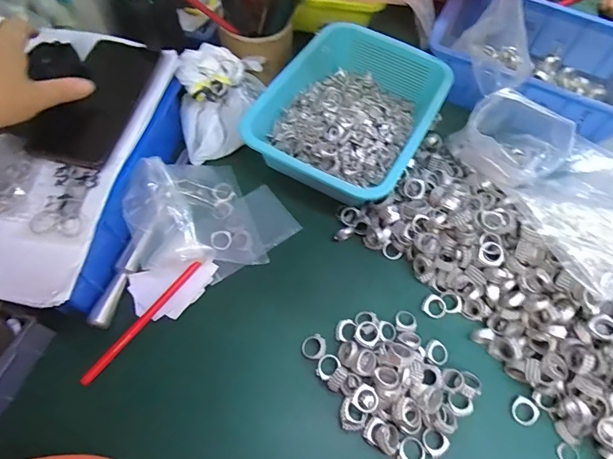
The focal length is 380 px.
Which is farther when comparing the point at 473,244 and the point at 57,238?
the point at 473,244

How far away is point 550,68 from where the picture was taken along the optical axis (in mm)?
599

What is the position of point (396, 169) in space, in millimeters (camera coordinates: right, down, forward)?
(101, -67, 428)

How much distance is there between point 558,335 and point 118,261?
0.450m

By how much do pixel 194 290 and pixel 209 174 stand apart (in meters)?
0.155

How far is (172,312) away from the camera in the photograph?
40.8cm

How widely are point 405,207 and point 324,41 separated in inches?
10.23

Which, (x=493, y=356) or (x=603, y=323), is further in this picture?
(x=493, y=356)

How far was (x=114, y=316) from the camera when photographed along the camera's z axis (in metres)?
0.399

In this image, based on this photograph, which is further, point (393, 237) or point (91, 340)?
point (393, 237)

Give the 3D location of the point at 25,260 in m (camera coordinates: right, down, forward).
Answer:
(-0.238, 0.027, 0.337)

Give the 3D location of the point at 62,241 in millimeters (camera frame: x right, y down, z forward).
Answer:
(-211, 10, 342)

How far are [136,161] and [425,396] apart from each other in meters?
0.367

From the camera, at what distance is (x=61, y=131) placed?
378 mm

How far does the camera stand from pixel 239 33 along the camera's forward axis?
473 mm

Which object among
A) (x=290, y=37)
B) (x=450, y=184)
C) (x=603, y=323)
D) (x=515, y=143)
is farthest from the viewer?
(x=290, y=37)

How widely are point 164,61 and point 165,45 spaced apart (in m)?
0.047

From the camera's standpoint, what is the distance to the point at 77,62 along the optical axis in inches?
15.69

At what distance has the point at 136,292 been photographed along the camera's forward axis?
412 millimetres

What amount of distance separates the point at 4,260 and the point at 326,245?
0.304 metres

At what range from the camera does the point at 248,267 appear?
43.9 cm

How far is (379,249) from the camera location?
1.479 ft

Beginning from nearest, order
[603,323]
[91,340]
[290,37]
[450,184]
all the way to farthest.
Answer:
[603,323] → [91,340] → [450,184] → [290,37]
